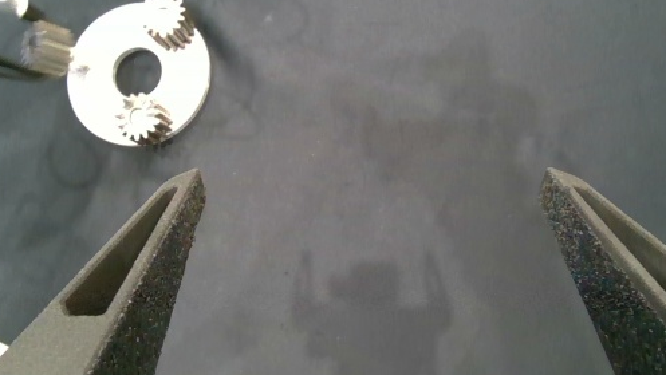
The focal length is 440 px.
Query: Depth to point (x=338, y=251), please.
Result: About 14.9in.
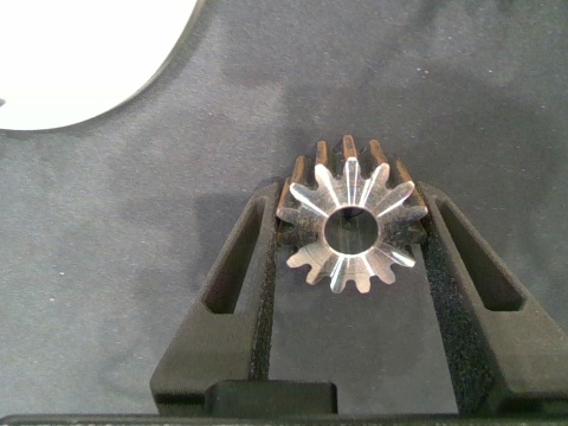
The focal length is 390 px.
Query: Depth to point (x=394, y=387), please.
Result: About 6.3in.
